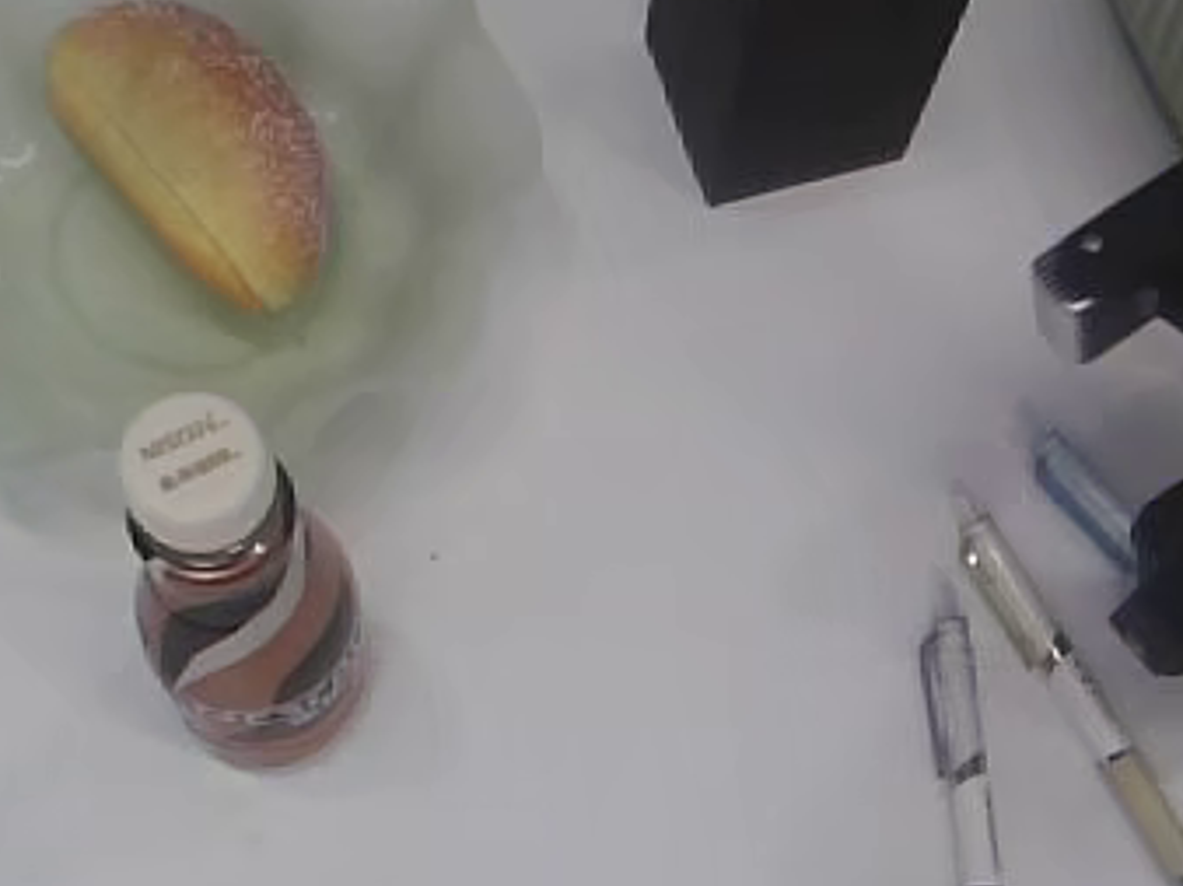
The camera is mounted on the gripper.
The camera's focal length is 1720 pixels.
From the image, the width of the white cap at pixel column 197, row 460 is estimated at 3.2 cm.
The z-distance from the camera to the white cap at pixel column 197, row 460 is 36.5 cm.
